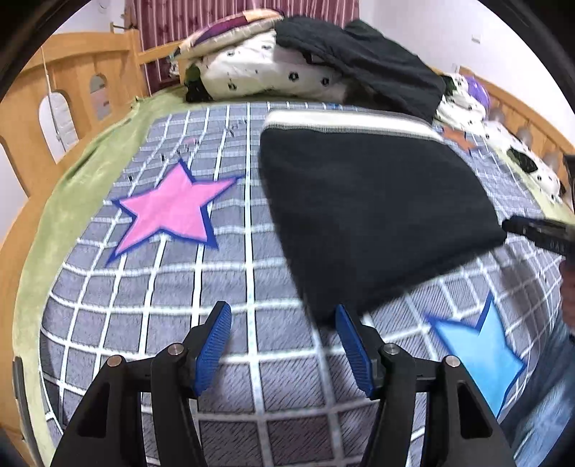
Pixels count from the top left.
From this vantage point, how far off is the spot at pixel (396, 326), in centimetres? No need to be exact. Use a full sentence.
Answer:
Measured from the camera, the spot at pixel (396, 326) is 14 centimetres away.
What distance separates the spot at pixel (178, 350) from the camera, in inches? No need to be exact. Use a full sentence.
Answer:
In this image, the depth of the spot at pixel (178, 350) is roughly 3 inches.
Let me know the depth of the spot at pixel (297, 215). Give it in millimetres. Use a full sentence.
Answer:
The distance between the lens and the spot at pixel (297, 215) is 181 millimetres.
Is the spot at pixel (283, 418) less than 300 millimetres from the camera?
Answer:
yes
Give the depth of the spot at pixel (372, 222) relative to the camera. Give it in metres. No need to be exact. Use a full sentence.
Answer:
The spot at pixel (372, 222) sits 0.17 metres from the camera.
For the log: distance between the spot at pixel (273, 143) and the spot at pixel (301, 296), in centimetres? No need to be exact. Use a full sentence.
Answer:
From the spot at pixel (273, 143) to the spot at pixel (301, 296) it is 19 centimetres.
